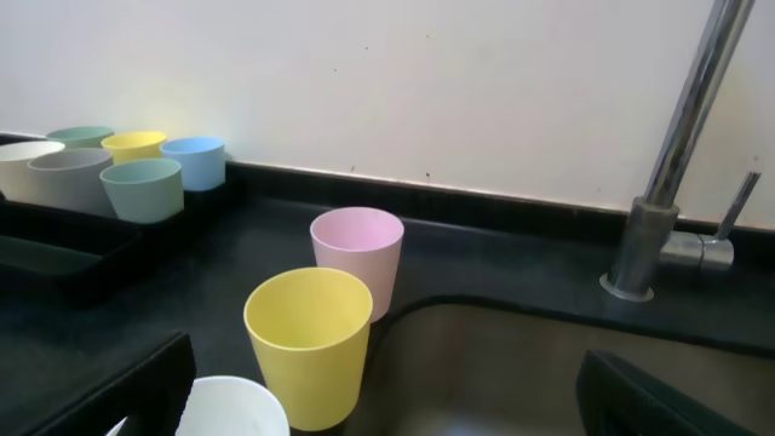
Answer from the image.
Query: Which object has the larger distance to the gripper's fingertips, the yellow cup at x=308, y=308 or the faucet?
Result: faucet
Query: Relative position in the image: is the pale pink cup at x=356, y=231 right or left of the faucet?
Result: left
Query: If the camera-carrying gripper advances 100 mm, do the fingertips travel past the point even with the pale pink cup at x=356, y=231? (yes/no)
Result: no
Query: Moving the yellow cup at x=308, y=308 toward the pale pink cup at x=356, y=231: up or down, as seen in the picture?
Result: up
